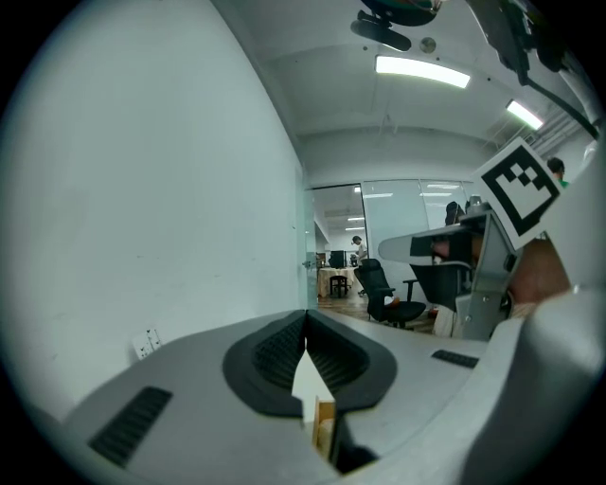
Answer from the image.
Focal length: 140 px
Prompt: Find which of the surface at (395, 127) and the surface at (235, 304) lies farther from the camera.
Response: the surface at (395, 127)

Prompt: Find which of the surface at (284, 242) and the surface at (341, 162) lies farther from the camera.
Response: the surface at (341, 162)

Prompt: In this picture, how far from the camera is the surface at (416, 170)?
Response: 187 cm

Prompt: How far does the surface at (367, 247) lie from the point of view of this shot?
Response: 198 cm

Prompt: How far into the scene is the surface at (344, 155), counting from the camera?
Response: 218 cm

